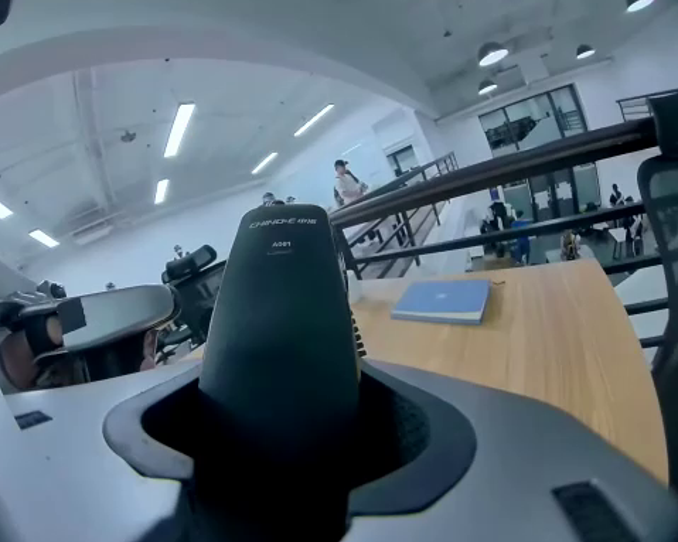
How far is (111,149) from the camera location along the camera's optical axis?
1.926m

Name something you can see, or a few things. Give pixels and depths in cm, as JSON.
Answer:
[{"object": "handset", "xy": [279, 306], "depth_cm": 9.1}]

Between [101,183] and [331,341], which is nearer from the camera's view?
[331,341]

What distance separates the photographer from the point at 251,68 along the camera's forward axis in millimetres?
2315

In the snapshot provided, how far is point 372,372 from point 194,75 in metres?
3.764

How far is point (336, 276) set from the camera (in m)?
0.104

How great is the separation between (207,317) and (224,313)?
1.461 meters

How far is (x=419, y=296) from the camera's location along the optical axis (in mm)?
569

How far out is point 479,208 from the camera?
5.675m

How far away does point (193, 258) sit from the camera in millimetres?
1210

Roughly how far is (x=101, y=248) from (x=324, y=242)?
595.6 cm

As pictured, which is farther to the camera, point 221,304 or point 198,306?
point 198,306

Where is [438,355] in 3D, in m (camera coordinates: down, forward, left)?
(0.163, 0.401, -0.194)

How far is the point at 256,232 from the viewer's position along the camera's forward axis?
0.104 metres

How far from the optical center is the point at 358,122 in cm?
456.4

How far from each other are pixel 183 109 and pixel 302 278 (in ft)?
9.802

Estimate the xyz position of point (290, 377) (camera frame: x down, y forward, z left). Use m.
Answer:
(0.041, 0.078, 0.017)

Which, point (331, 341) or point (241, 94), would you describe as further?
point (241, 94)
